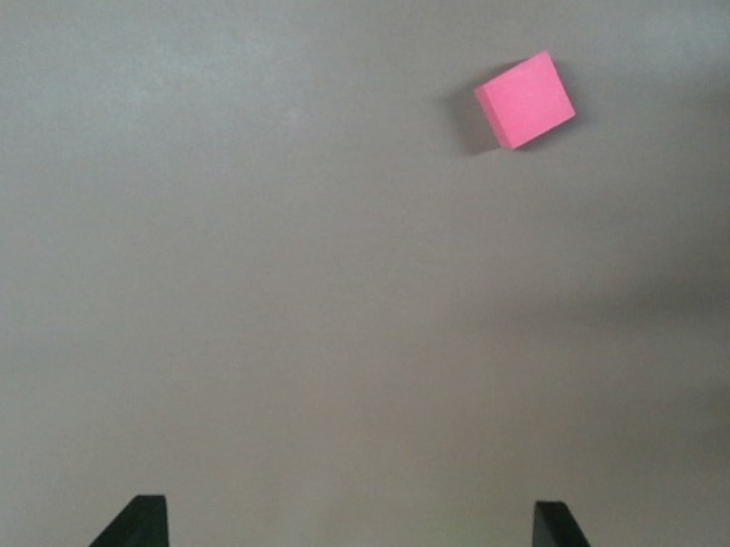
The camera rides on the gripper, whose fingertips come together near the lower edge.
Question: Quick one: in the hand's frame, is the pink cube up or down from the tool line, and how far, in centimeters?
Answer: Up by 19.7 centimeters

Question: would 60 centimeters of forward travel leave the gripper short of the pink cube
(yes/no)
Answer: No

Question: Left/right offset of the pink cube with respect to the end effector, in centimeters?
Answer: Right by 12.2 centimeters

